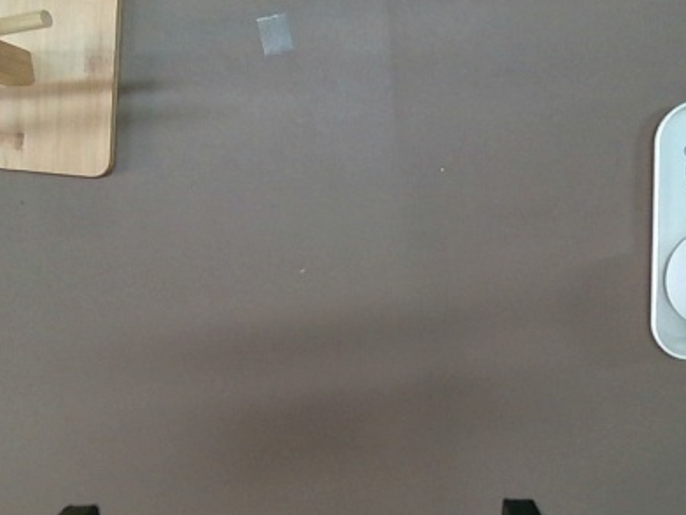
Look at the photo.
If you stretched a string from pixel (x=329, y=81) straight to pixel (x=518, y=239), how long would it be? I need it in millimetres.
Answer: 205 millimetres
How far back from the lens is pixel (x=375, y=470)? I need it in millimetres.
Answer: 596 millimetres
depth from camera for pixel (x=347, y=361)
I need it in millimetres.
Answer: 583 millimetres
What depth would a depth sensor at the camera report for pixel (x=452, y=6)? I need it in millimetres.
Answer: 547 millimetres
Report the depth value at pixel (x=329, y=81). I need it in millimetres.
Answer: 553 millimetres
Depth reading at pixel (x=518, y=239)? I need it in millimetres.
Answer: 572 millimetres
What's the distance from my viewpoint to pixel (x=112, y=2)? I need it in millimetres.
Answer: 537 millimetres
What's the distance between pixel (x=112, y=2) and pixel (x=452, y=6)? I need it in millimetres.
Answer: 271 millimetres
